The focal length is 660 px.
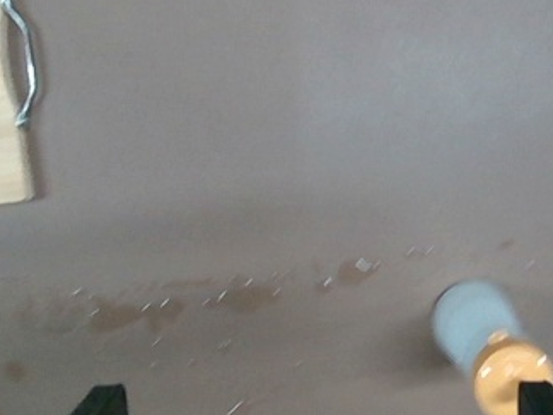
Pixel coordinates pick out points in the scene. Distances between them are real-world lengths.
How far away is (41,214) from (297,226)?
0.227 meters

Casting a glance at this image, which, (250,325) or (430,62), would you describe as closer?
(430,62)

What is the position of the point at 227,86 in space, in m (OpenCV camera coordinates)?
(-0.042, -0.108, 0.590)

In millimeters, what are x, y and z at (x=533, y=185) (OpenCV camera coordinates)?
(230, -19, 570)

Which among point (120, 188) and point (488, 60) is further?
point (120, 188)

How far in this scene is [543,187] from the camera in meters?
0.569

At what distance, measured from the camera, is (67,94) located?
606mm

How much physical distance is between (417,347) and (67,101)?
0.381m

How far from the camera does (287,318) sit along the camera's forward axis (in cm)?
60.6

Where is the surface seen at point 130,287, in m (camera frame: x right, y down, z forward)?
(-0.127, 0.070, 0.618)

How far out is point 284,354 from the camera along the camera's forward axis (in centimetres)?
61.0

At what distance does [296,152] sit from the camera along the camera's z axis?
23.22 inches

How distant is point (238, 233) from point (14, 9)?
276 mm

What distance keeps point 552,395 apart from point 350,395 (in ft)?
1.602

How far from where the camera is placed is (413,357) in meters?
0.598

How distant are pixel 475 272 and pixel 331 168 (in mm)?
160

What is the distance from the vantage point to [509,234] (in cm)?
57.7

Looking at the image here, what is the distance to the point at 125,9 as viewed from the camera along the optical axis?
23.33 inches

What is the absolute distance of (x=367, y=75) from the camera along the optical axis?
0.576 m

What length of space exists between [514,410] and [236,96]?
0.342 metres
